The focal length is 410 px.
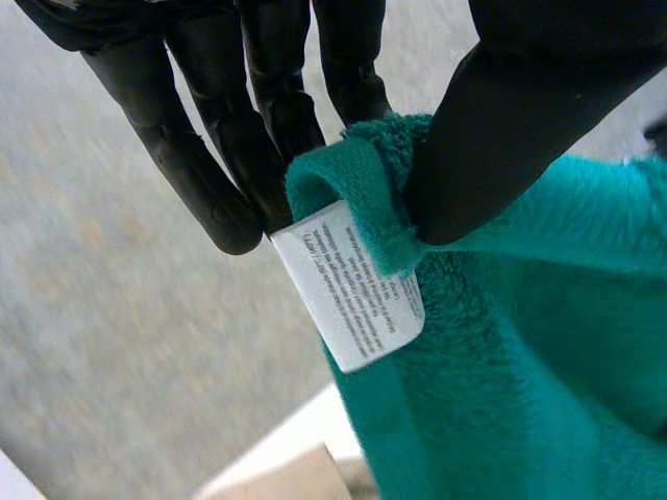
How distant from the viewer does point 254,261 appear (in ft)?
2.262

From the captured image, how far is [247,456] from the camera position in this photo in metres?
0.681

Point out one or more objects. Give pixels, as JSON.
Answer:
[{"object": "towel", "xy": [521, 345]}, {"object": "white care label", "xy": [354, 282]}]

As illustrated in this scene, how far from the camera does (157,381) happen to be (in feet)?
2.109

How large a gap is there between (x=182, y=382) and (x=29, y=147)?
1.366 ft

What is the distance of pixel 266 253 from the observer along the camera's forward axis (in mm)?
696

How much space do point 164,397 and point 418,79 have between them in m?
0.730

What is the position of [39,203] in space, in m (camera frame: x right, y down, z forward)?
(-0.428, -0.072, 0.588)

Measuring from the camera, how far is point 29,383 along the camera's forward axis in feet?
1.928

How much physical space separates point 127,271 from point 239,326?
0.194m

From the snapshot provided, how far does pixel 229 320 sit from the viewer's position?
0.678 metres

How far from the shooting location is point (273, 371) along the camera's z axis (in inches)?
27.73

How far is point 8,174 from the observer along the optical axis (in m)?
0.575

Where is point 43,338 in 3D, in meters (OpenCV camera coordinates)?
(-0.425, 0.124, 0.592)

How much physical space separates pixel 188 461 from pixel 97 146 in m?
0.517
